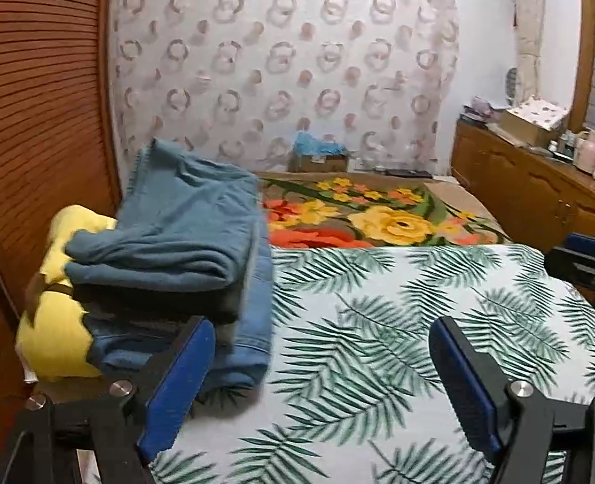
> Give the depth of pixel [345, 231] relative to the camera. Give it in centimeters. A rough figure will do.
Depth: 105 cm.
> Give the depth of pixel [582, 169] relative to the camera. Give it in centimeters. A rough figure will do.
Depth: 127 cm.
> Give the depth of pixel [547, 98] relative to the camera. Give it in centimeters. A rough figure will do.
Depth: 153 cm.
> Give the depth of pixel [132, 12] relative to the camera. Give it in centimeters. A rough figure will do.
Depth: 147 cm.
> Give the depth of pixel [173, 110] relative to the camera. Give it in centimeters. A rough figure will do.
Depth: 186 cm.
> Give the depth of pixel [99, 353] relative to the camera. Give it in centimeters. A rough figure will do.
Depth: 22 cm.
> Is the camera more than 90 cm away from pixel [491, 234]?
Yes
